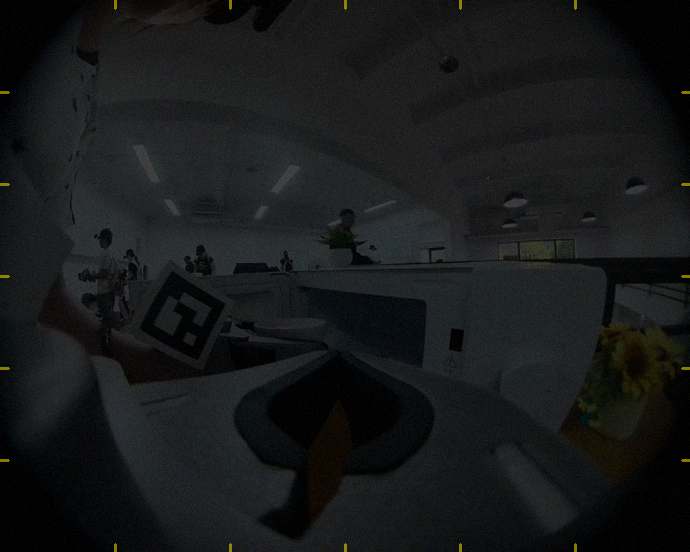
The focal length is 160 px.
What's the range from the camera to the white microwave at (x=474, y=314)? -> Estimated at 0.10m.
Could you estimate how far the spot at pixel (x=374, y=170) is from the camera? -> Roughly 1.74m.
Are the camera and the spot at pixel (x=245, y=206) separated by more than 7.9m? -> Nope
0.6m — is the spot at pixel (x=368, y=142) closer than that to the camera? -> Nope
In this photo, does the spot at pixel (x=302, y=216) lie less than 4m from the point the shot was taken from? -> Nope
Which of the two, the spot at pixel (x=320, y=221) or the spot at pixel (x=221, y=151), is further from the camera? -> Probably the spot at pixel (x=320, y=221).
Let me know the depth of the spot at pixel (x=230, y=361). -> Approximately 0.12m.
